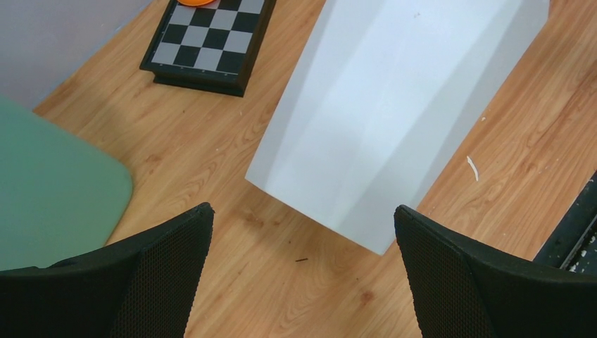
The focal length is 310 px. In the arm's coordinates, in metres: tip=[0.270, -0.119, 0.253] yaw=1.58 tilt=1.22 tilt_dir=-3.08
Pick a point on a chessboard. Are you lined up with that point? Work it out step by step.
Chessboard: pixel (202, 52)
Going straight down, the gripper lands at: (334, 252)
Gap right in the picture ~ -0.185 m
Gap up in the picture ~ 0.281 m
Picture right, in the arm's axes = (cos(yaw), sin(yaw)) = (cos(1.58), sin(1.58)) = (-0.009, 1.000)
Picture up, in the arm's axes = (-sin(yaw), cos(yaw)) = (-1.000, -0.009)
Move = gap right * picture right + gap up * picture up = -0.185 * (-0.009, 1.000) + 0.281 * (-1.000, -0.009) = (-0.279, -0.188) m
Target = tip + move = (0.270, -0.119) + (-0.279, -0.188) = (-0.009, -0.307) m
Distance to move = sqrt((-0.279)**2 + (-0.188)**2) = 0.336 m
Lined up (within 0.02 m)? 0.336 >= 0.02, so no
